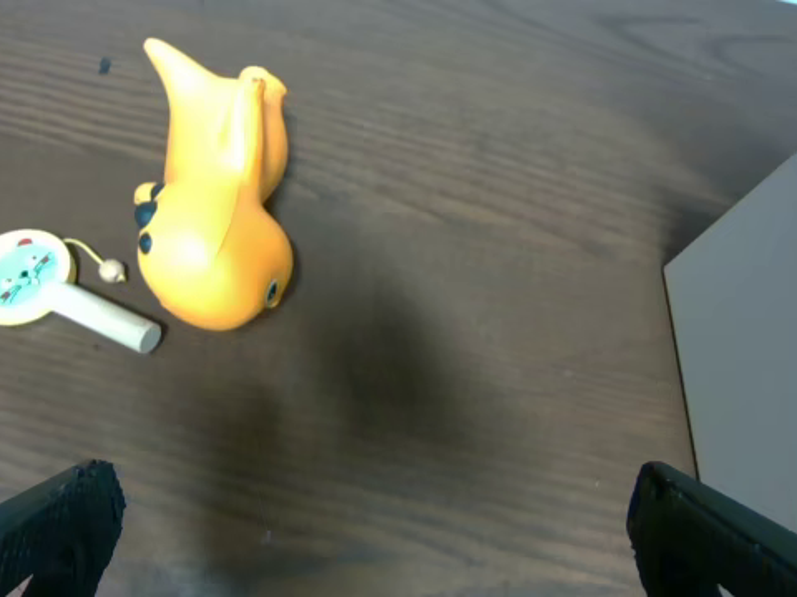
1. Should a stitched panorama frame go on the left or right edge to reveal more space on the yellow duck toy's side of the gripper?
Left
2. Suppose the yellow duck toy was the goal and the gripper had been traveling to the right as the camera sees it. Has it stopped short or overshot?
Overshot
